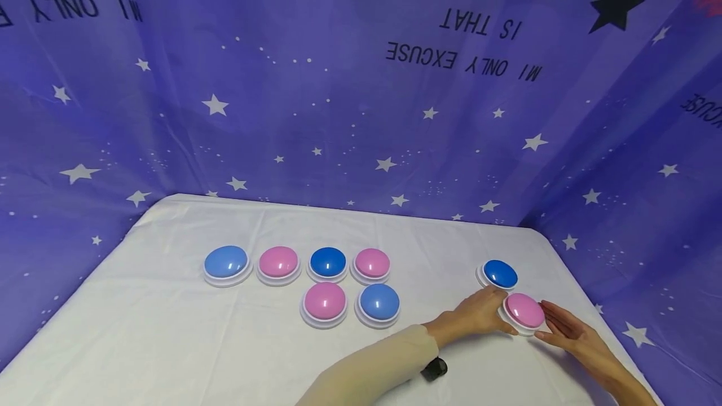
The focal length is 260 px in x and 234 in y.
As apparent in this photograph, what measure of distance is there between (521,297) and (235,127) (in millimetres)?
676

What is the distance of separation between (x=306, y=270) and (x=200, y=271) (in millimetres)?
198

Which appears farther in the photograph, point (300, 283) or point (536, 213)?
point (536, 213)

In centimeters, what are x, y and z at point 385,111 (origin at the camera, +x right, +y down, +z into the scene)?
(4.4, -19.2, 49.6)

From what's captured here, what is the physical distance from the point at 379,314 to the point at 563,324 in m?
0.36

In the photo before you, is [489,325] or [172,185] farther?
[172,185]

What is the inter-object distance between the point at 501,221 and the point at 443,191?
23.0 cm

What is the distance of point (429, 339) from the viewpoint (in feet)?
1.25

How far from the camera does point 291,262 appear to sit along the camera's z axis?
52.0cm

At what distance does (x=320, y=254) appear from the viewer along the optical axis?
541mm

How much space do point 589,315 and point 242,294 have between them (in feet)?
2.33

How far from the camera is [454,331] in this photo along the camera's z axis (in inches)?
16.11

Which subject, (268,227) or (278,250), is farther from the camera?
(268,227)

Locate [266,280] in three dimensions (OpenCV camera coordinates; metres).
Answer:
(-0.180, 0.162, 0.496)

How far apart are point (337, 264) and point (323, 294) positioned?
7.5cm

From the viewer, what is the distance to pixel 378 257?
0.56m

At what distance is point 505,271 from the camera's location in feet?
1.93

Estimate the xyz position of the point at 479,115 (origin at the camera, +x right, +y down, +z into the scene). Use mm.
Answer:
(228, -188, 513)

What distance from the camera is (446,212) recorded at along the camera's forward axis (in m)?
0.71

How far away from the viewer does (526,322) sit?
1.625 feet

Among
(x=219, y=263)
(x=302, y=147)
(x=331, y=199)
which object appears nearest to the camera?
(x=219, y=263)

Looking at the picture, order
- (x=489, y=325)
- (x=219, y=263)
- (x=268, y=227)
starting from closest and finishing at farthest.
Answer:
(x=489, y=325)
(x=219, y=263)
(x=268, y=227)

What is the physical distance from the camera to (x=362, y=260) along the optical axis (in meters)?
0.55
